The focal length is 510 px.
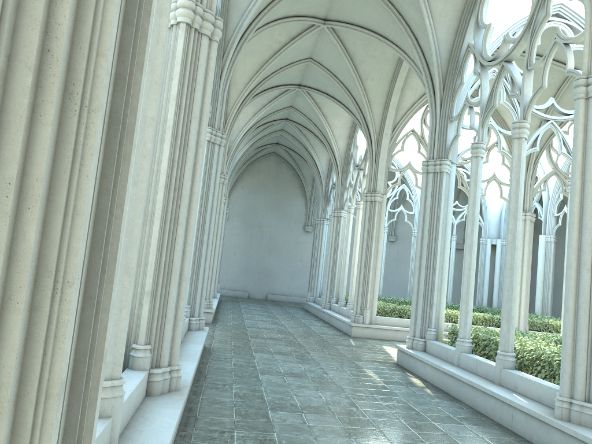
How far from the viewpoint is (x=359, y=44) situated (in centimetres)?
1325

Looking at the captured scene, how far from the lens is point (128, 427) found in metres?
3.69

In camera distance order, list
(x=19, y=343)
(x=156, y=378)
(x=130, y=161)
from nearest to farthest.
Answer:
(x=19, y=343) → (x=130, y=161) → (x=156, y=378)

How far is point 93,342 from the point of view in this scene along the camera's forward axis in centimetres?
155

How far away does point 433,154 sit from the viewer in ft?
33.6

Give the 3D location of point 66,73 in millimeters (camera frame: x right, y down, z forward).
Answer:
(-531, -344, 1186)

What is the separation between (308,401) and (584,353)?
3168mm

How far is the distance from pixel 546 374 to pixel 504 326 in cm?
82

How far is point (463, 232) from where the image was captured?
28.2m

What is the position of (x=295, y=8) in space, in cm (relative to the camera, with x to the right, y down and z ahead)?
(-2, -470, 1132)

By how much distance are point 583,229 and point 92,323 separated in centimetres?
539

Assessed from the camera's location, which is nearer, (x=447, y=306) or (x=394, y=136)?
(x=394, y=136)

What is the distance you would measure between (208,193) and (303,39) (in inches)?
225

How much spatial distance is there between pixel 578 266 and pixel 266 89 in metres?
12.1

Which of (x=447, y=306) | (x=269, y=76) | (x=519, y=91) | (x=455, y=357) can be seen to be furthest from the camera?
(x=447, y=306)

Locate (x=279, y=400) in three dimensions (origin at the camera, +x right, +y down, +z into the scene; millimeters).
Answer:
(-203, 2201, 6308)

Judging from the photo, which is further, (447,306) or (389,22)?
(447,306)

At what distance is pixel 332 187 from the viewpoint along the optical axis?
72.2 feet

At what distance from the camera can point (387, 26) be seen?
11105 millimetres

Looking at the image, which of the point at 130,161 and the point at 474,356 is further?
the point at 474,356

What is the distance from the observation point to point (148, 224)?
4733 mm

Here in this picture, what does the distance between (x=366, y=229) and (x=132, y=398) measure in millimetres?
11302

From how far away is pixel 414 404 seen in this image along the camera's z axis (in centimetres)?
684
